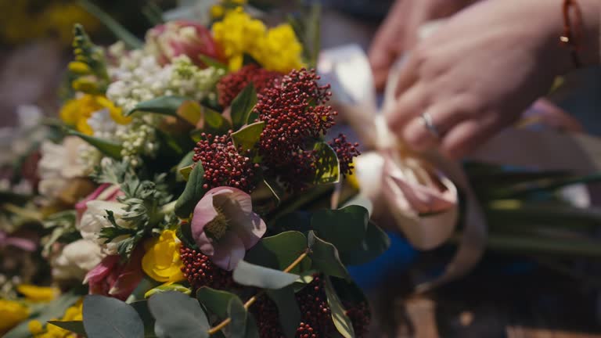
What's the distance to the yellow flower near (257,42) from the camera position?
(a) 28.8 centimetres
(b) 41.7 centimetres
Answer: b
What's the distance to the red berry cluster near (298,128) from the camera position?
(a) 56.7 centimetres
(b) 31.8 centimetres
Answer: b
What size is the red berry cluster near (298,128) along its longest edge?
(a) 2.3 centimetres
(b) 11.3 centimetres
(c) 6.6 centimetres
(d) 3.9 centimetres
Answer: c
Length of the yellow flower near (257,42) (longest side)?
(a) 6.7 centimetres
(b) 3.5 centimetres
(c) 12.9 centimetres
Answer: a
